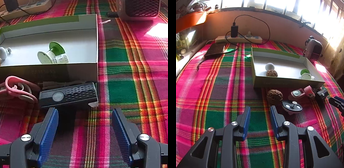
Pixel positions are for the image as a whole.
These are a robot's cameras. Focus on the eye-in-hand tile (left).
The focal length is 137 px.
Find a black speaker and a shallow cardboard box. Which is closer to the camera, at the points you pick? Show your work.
Black speaker: at (69, 98), depth ≈ 14.5 cm
Shallow cardboard box: at (31, 72), depth ≈ 17.9 cm
Comparison: 14.5 < 17.9
Closer: black speaker
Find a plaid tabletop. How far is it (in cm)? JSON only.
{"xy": [162, 83], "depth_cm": 17.1}
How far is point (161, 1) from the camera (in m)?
0.42
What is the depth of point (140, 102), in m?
0.16
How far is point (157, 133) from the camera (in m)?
0.13
